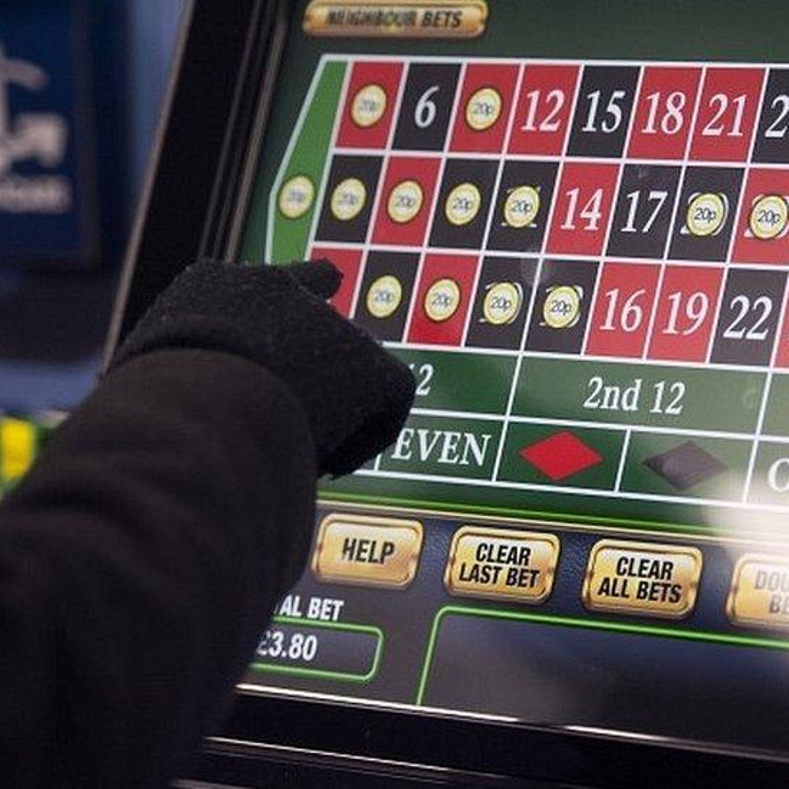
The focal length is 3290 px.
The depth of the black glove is one hundred forty-five centimetres.
